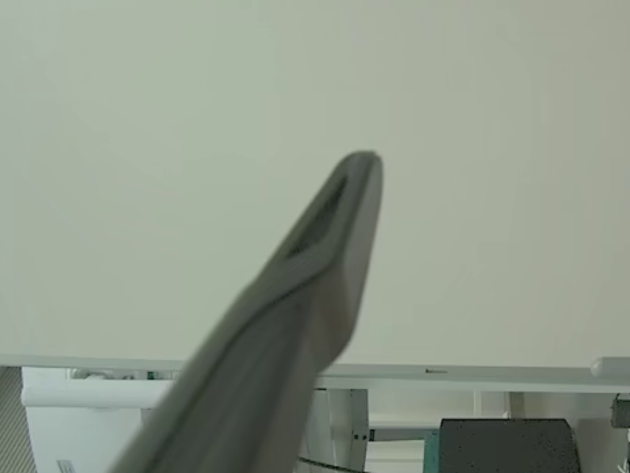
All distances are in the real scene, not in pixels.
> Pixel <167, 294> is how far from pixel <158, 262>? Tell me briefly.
Roughly 2 in.
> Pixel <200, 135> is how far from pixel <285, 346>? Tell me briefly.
Roughly 31 in.
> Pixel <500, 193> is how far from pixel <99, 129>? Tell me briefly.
Roughly 20 in.
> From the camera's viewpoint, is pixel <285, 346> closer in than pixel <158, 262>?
Yep.
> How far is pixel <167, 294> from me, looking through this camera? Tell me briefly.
It's about 40 in away.
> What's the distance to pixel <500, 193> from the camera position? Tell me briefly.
I'd estimate 32 in.
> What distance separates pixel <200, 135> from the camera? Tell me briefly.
Around 33 in.
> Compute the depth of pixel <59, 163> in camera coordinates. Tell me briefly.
Depth: 36 in.
